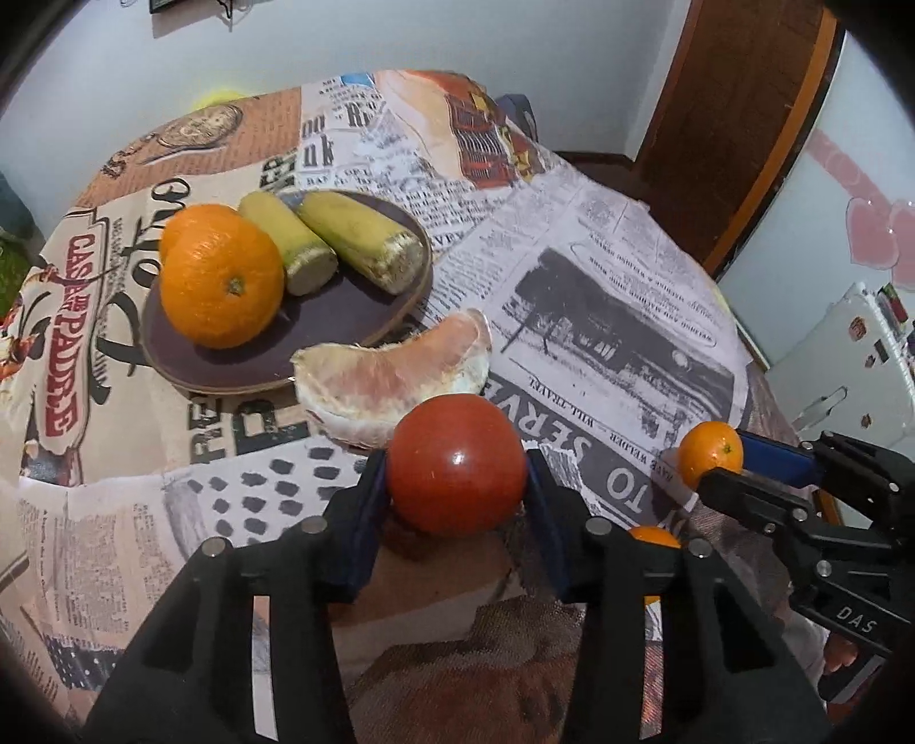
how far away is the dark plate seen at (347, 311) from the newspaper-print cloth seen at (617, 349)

16.1 centimeters

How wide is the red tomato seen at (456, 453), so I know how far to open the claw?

4.3 centimeters

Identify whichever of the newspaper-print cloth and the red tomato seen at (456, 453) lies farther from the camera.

the newspaper-print cloth

